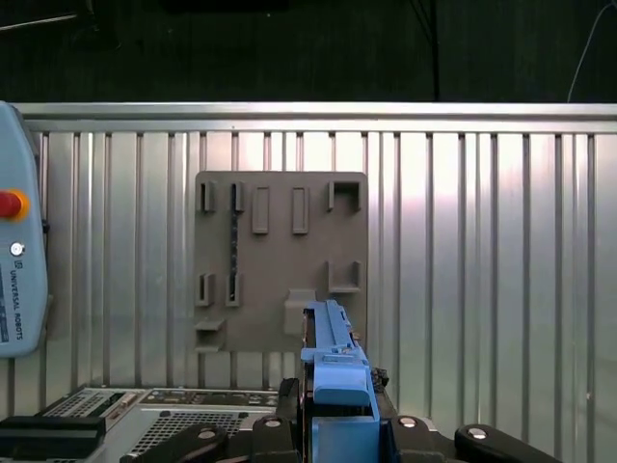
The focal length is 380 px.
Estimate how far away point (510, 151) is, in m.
0.46
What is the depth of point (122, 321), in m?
0.47
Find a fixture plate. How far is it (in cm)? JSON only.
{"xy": [280, 260], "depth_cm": 45.5}
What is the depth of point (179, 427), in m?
0.36
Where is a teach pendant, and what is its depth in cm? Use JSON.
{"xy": [20, 241], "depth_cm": 42.7}
